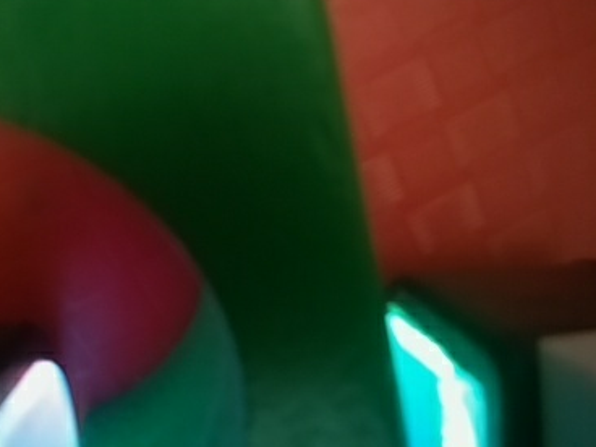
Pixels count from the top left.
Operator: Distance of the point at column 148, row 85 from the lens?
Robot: 6.0 cm
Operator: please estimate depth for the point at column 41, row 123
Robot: 5.9 cm
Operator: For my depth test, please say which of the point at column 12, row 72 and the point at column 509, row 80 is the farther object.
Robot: the point at column 509, row 80
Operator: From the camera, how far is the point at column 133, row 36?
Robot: 5.8 cm
